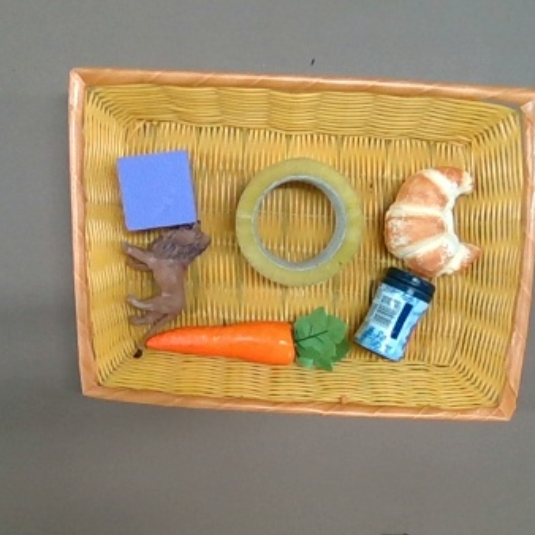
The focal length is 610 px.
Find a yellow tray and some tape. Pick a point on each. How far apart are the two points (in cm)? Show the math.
Yellow tray: pixel (303, 83), depth: about 49.9 cm
Tape: pixel (250, 225), depth: about 53.9 cm
Difference in the image plane: about 11.8 cm
Depth difference = 53.9 - 49.9 = 4.0 cm
Straight-line distance = sqrt(difference in the image plane^2 + depth difference^2) = sqrt(11.8^2 + 4.0^2) = 12.5 cm
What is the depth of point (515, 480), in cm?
62.2
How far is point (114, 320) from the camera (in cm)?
57.0
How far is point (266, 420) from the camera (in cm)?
61.6
